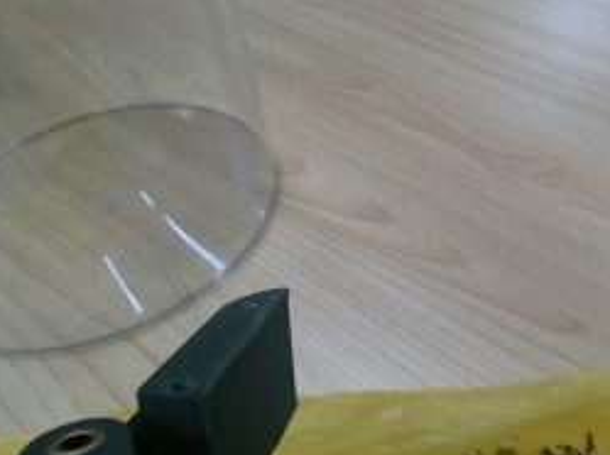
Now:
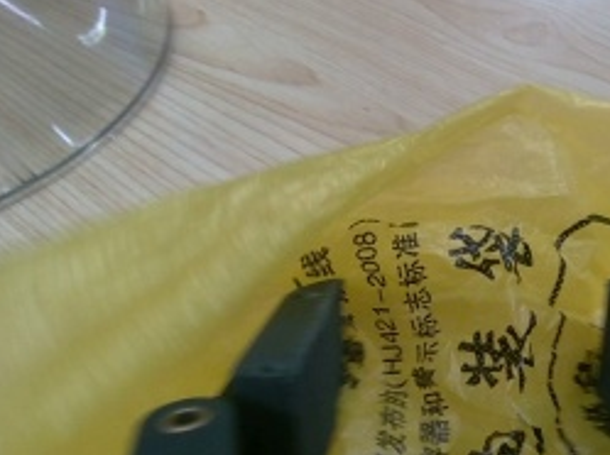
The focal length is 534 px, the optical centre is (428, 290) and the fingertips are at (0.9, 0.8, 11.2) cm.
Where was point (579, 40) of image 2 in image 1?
[589, 183]
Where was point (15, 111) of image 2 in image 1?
[172, 243]
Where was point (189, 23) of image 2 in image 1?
[291, 169]
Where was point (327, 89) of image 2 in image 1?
[398, 225]
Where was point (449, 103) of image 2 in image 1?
[491, 237]
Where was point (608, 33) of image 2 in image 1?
out of view
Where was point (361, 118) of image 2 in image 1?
[426, 249]
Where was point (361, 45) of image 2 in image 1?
[422, 188]
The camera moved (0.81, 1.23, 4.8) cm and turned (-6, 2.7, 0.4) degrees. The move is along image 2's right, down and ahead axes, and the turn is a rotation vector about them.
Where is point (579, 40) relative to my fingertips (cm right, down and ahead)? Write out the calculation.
Same point in image 1: (589, 183)
Lens distortion: small
Without the rotation = (589, 183) rotated by (6, -2.7, -0.4) degrees = (565, 124)
Disparity in y = 124 - 40 = 84 px
Pixels from centre = 124 - 290 = -166 px
Depth = (focal length * move down - pixels from centre * move ahead) / disparity = (534 * 1.23 - (-166) * 4.8) / 84 = (656.82 - (-796.8)) / 84 = 1453.62 / 84 = 17.3 cm
Right of the camera = (x - centre x) * depth / focal length = (579 - 428) * 17.3 / 534 = 4.9 cm
Down from the camera = (y - centre y) * depth / focal length = (40 - 290) * 17.3 / 534 = -8.1 cm
Offset = (right, down, depth) - fingertips = (4.9, -8.1, 17.3) - (0.9, 0.8, 11.2) = (4.0, -8.9, 6.1) cm
Between the fingers? no
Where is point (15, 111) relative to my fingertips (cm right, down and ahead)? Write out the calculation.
Same point in image 1: (172, 243)
Lens distortion: small
Without the rotation = (172, 243) rotated by (6, -2.7, -0.4) degrees = (136, 186)
Disparity in x = 136 - 15 = 121 px
Pixels from centre = 136 - 428 = -292 px
Depth = (focal length * move right - pixels from centre * move ahead) / disparity = (534 * 0.81 - (-292) * 4.8) / 121 = (432.54 - (-1401.6)) / 121 = 1834.14 / 121 = 15.2 cm
Right of the camera = (x - centre x) * depth / focal length = (15 - 428) * 15.2 / 534 = -11.8 cm
Down from the camera = (y - centre y) * depth / focal length = (111 - 290) * 15.2 / 534 = -5.1 cm
Offset = (right, down, depth) - fingertips = (-11.8, -5.1, 15.2) - (0.9, 0.8, 11.2) = (-12.7, -5.9, 4.0) cm
Between the fingers? no
